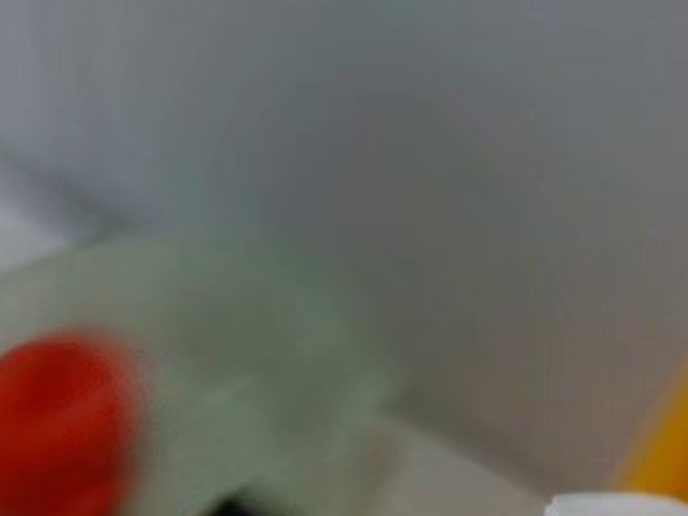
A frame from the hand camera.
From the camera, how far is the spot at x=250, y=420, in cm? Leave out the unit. 52.7
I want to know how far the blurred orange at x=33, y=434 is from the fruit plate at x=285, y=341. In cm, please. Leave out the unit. 13.0
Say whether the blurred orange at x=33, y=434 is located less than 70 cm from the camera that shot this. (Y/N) Y.
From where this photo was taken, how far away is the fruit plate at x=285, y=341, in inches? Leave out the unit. 21.1
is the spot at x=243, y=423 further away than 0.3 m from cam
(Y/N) Y.
